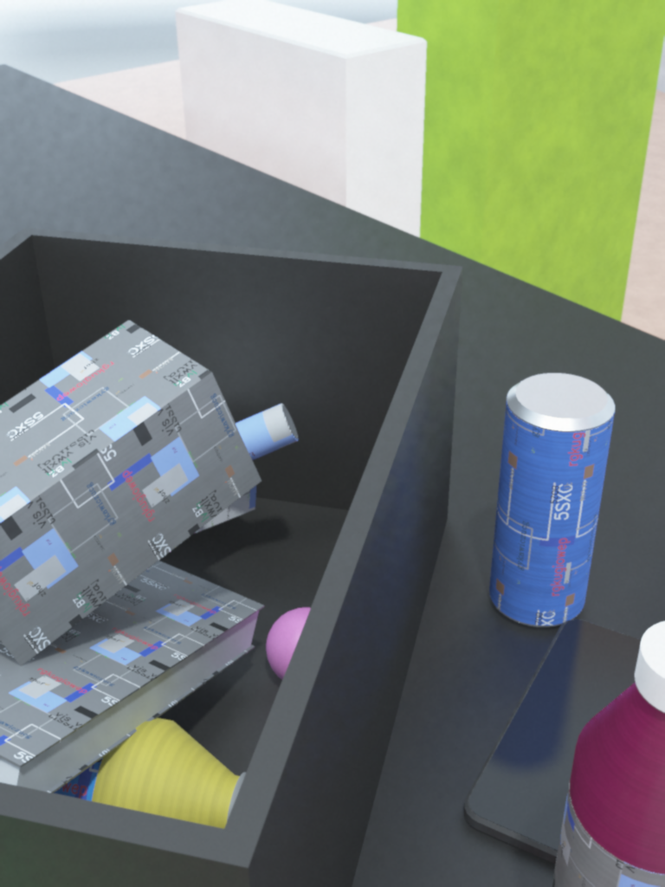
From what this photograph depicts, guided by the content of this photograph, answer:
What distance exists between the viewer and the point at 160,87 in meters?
4.894

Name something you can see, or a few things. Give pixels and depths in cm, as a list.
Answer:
- can (549, 497): 53.1 cm

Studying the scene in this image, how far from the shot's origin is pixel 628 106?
5.610 feet

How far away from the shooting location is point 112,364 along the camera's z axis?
0.452 m

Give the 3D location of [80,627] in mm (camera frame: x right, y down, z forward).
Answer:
(-110, 81, 467)

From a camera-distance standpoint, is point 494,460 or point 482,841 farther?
point 494,460

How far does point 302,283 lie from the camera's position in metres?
0.593

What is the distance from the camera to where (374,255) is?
1.018 metres

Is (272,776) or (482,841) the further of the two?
(482,841)

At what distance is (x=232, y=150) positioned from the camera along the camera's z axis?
5.257 ft

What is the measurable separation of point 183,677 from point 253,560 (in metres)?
0.162

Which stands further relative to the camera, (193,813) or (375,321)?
(375,321)

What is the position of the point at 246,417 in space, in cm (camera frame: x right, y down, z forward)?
(-5.3, -1.6, 65.1)

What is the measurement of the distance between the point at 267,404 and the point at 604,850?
357mm

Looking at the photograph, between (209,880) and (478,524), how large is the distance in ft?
1.353

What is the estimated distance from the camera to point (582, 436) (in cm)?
51.2

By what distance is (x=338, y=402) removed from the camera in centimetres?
62.9

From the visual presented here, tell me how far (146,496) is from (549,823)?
22.7 cm
